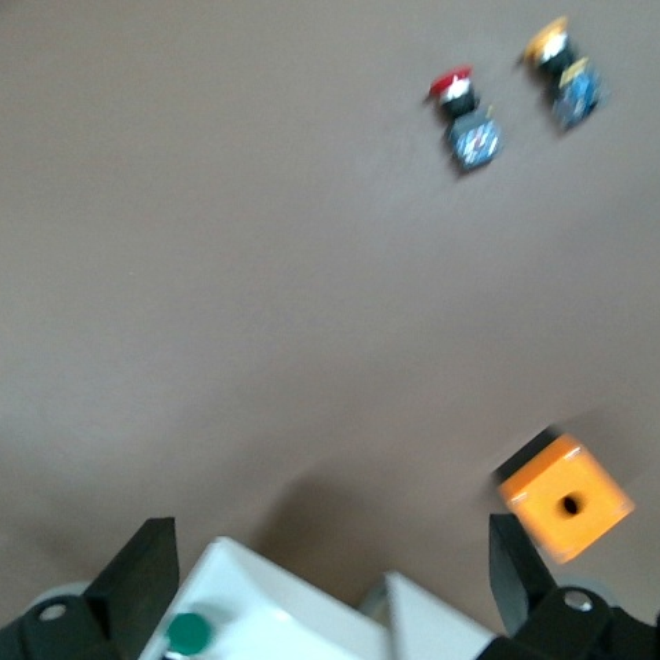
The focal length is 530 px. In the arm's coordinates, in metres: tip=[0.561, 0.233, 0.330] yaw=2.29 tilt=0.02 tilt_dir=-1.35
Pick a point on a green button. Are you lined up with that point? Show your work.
Green button: pixel (189, 633)
Where the gripper would land: (360, 358)
Offset right in the image ~ -0.135 m
Offset up in the image ~ -0.203 m
Image right, in the arm's axes = (cos(yaw), sin(yaw)) = (cos(2.29), sin(2.29)) = (-0.659, 0.752)
Image up, in the arm's axes = (-sin(yaw), cos(yaw)) = (-0.752, -0.659)
Move = offset right * image right + offset up * image up = -0.135 * (-0.659, 0.752) + (-0.203) * (-0.752, -0.659) = (0.242, 0.032) m
Goal = tip + move = (0.561, 0.233) + (0.242, 0.032) = (0.803, 0.265) m
Length of the move = sqrt(0.242**2 + 0.032**2) = 0.244 m
Lined up (within 0.02 m)? 0.244 >= 0.02, so no
